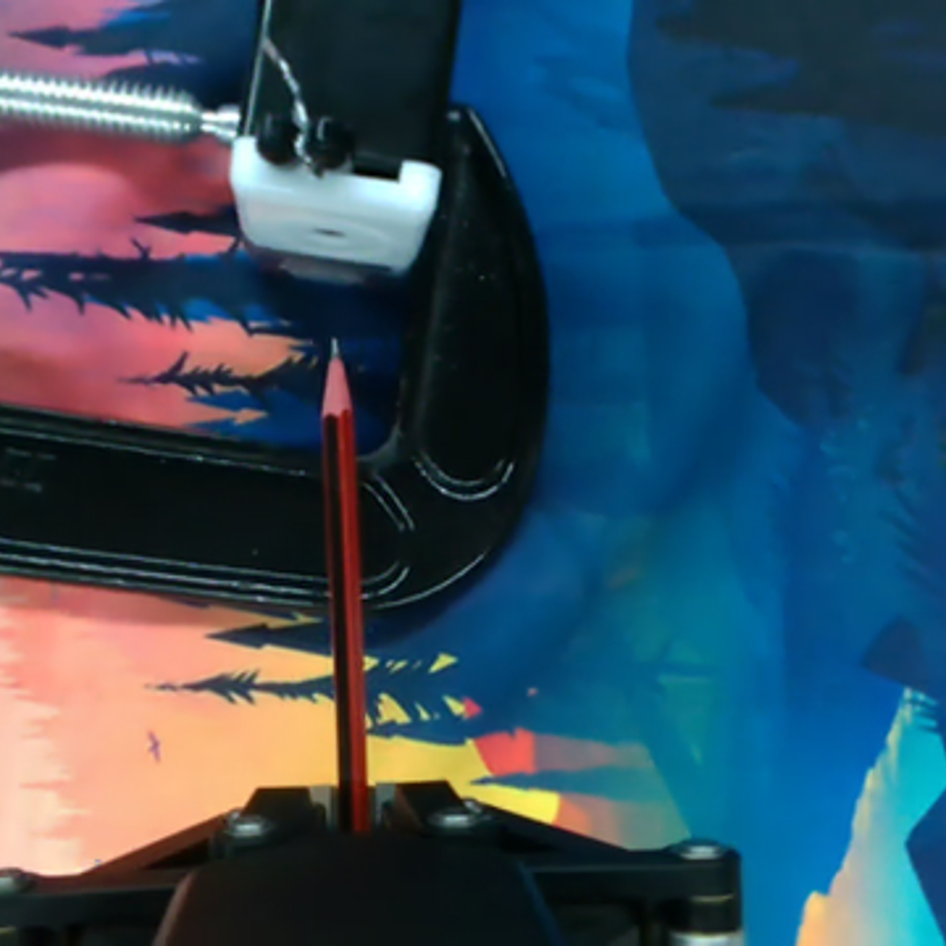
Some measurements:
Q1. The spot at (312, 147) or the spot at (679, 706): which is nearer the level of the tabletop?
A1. The spot at (679, 706).

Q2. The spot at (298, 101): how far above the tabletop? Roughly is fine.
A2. 3 inches.

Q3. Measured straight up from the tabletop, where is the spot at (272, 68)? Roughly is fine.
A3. 3 inches.

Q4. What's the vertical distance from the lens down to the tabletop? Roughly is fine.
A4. 13 inches.

